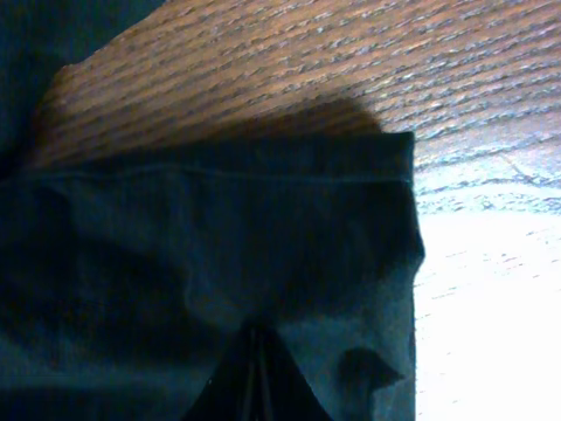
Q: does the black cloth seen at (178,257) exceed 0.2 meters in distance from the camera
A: No.
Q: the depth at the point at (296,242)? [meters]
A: About 0.098 meters from the camera.
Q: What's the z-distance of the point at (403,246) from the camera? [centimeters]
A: The point at (403,246) sits about 9.5 centimeters away.
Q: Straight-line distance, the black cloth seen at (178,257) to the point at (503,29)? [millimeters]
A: It's about 92 millimeters.
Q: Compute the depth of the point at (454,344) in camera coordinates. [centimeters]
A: I'd estimate 10.3 centimeters.
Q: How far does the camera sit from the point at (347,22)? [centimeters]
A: Its depth is about 8.0 centimeters.
